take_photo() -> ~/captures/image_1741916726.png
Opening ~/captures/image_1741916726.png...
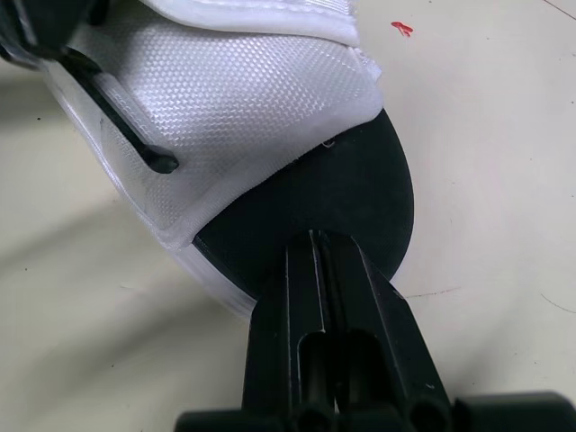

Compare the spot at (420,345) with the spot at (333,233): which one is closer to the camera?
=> spot at (420,345)
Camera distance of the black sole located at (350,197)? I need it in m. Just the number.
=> 0.104
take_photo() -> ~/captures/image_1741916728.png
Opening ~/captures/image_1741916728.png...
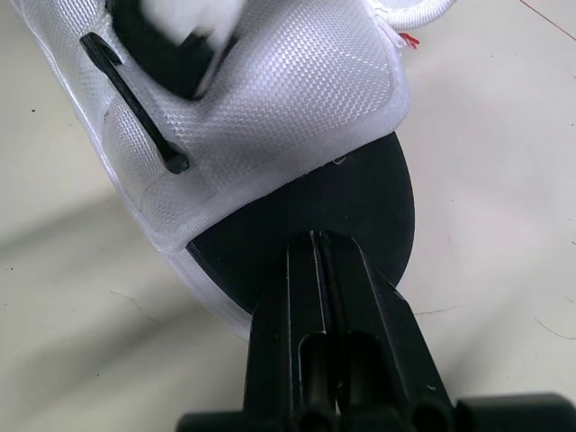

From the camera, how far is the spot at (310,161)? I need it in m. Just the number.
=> 0.084
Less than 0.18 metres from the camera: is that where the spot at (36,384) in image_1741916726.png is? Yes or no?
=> yes
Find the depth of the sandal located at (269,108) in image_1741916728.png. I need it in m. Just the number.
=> 0.082
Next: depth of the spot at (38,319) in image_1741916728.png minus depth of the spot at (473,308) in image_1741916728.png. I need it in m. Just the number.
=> -0.024
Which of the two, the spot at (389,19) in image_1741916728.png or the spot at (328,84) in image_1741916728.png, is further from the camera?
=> spot at (389,19) in image_1741916728.png
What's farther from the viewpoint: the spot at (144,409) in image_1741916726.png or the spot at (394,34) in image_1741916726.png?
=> spot at (394,34) in image_1741916726.png
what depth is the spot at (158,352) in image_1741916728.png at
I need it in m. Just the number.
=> 0.094
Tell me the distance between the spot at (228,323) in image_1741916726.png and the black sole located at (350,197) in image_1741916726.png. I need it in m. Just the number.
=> 0.051
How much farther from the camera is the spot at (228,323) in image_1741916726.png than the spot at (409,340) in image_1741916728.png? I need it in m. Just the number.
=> 0.041
